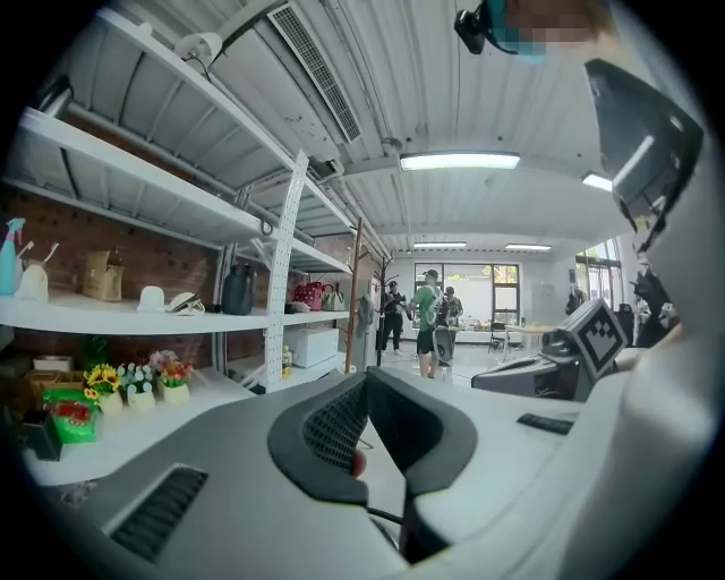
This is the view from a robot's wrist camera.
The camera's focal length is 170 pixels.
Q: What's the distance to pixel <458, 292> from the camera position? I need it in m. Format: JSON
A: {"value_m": 5.04}
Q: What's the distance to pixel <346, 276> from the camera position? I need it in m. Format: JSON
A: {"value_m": 2.94}
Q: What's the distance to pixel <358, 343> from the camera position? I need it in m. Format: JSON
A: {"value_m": 2.46}
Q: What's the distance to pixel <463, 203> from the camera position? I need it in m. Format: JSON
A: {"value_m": 2.52}
